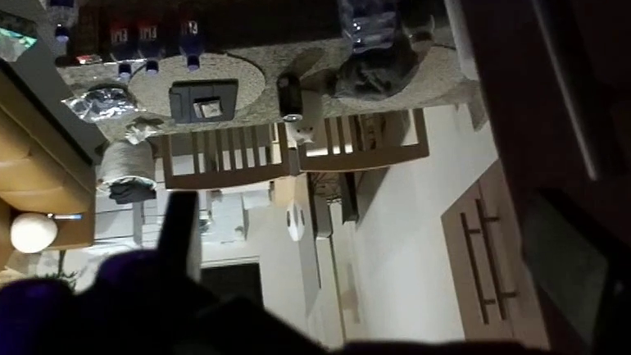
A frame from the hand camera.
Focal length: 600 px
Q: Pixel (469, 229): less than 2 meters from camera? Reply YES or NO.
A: YES.
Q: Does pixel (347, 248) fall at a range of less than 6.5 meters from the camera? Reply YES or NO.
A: YES.
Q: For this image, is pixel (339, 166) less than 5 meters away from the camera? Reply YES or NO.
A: YES.
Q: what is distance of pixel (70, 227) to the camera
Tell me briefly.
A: The depth is 4.49 meters.
